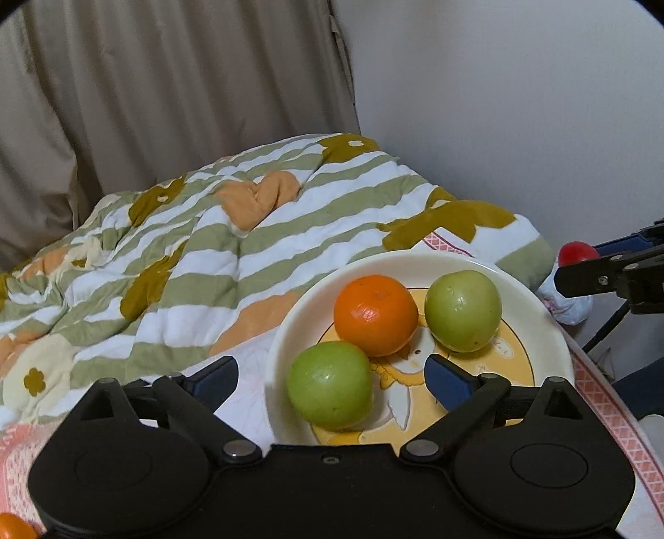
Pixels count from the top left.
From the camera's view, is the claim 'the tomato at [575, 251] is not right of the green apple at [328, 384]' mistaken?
yes
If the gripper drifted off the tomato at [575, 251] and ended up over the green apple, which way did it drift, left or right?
left
